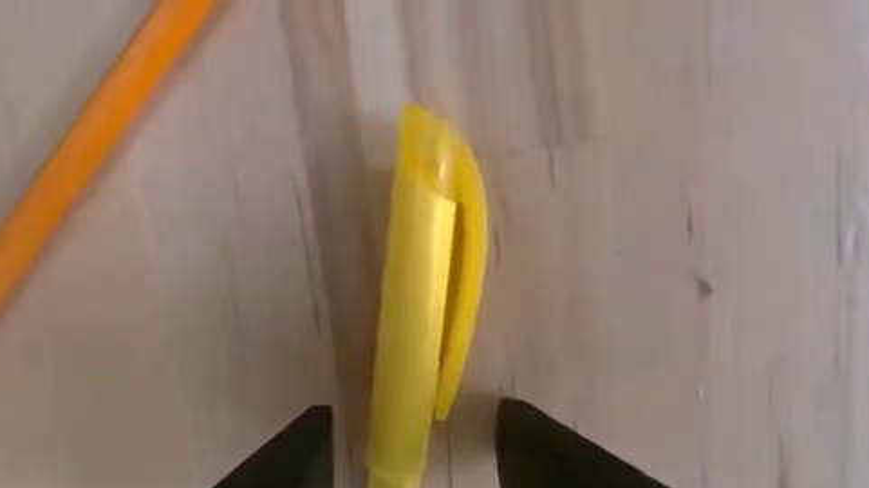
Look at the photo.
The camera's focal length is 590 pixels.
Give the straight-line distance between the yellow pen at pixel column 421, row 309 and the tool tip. 4.1 centimeters in a straight line.
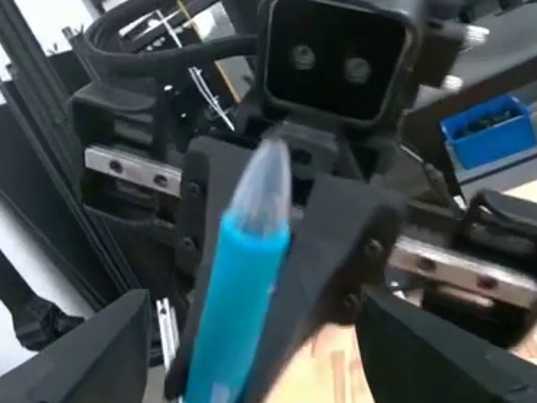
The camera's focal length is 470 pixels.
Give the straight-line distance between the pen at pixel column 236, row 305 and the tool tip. 1.4 centimeters in a straight line.
